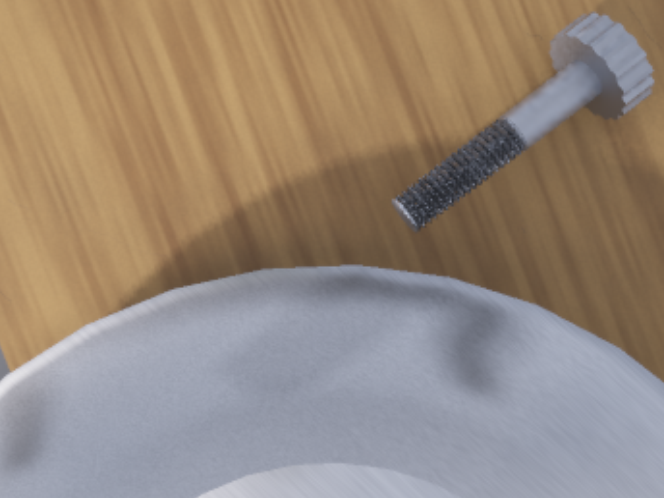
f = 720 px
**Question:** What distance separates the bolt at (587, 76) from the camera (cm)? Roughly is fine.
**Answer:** It's roughly 16 centimetres from the lens.

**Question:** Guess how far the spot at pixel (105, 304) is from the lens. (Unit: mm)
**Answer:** The camera is 173 millimetres from the spot at pixel (105, 304).

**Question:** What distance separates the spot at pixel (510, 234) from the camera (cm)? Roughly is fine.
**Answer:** Somewhere near 18 centimetres.

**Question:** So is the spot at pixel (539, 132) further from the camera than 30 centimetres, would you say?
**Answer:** No

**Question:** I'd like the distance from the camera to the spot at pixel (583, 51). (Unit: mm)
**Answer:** 160 millimetres, roughly.

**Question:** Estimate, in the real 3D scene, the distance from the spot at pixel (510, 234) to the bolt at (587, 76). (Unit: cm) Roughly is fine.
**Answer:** That's roughly 4 centimetres.

